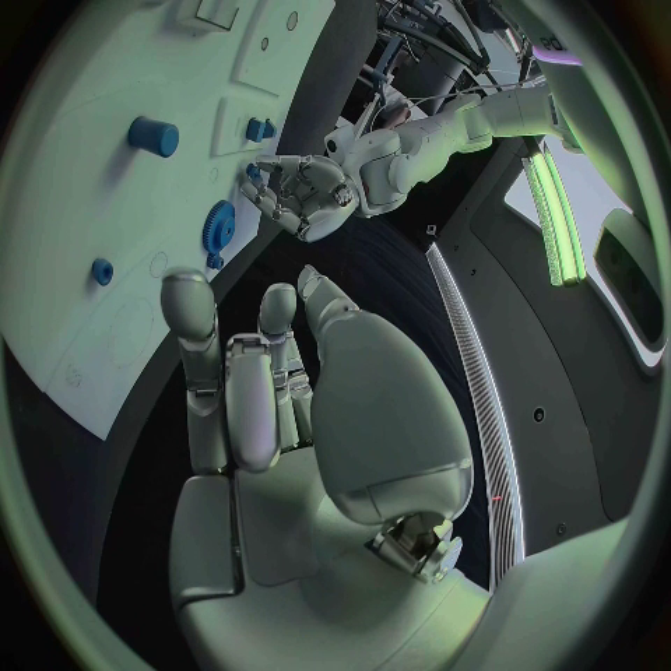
the spot at pixel <400, 252> camera range (metres): 2.19
farther target (the spot at pixel <365, 259>, the spot at pixel <439, 221>): spot at pixel <439, 221>
the spot at pixel <239, 262> z distance from camera (metres): 0.37
the spot at pixel <221, 253> z-depth (metres): 0.26
front-most of the spot at pixel <435, 229>, the spot at pixel <211, 164>: spot at pixel <211, 164>
